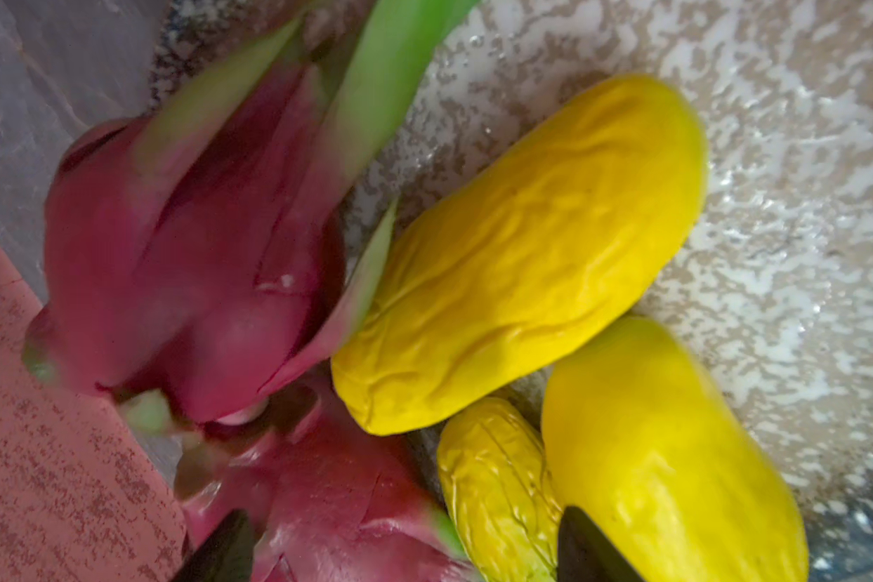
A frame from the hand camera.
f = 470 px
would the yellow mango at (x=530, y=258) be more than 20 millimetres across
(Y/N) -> Y
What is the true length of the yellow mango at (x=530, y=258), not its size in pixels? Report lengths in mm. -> 107 millimetres
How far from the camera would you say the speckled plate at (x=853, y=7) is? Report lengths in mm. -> 91 millimetres
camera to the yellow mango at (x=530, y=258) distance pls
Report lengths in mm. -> 107 millimetres
